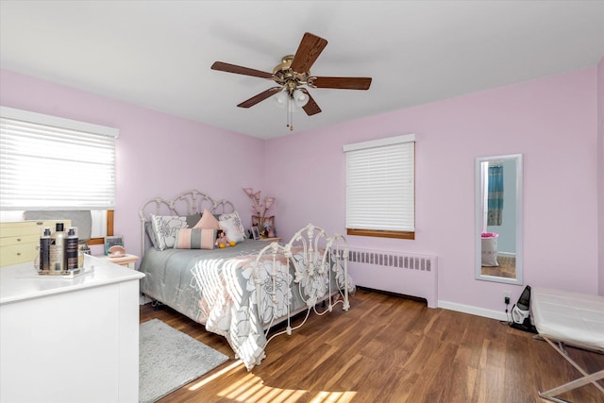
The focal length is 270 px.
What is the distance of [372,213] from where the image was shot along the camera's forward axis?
3.82 metres

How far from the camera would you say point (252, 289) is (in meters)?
2.18

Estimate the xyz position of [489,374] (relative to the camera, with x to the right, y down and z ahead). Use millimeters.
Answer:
(1353, 1248, 1950)

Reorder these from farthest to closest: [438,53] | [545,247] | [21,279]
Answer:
1. [545,247]
2. [438,53]
3. [21,279]

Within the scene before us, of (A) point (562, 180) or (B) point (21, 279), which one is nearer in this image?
(B) point (21, 279)

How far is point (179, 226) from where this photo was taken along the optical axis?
11.5 ft

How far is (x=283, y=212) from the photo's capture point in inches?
191

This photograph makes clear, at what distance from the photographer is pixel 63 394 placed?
1115mm

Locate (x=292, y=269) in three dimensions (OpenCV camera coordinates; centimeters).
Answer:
(-10, 66, 261)

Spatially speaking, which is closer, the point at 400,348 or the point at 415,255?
the point at 400,348

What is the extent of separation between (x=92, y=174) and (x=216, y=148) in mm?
1686

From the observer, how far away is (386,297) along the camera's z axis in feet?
11.7

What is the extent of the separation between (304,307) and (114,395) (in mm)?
1733

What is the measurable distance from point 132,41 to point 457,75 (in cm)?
285

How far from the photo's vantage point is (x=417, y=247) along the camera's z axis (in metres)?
3.45

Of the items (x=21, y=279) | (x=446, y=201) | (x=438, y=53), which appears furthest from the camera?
(x=446, y=201)

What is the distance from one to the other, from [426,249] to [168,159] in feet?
11.8

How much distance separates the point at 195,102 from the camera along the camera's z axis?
10.8 feet

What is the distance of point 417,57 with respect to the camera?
229cm

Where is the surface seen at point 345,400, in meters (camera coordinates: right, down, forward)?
(0.28, 1.26, 1.71)

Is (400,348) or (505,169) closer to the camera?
(400,348)

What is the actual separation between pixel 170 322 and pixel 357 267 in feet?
8.02

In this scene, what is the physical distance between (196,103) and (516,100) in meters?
3.57
